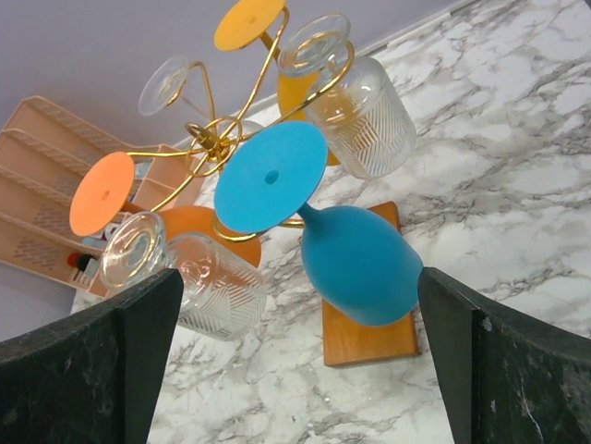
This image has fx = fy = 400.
The estimated depth of the spot at pixel [105, 365] from the camera is 3.8 inches.
Between the spot at pixel [571, 194] and the spot at pixel [18, 327], the one lying at greater depth is the spot at pixel [18, 327].
The distance from the camera to the spot at pixel [33, 356] is 2.9 inches.
Between the spot at pixel [252, 411] and the spot at pixel [8, 54], the nearer to the camera turns out to be the spot at pixel [252, 411].
From the lens, the spot at pixel [90, 90] is about 34.2 inches away.
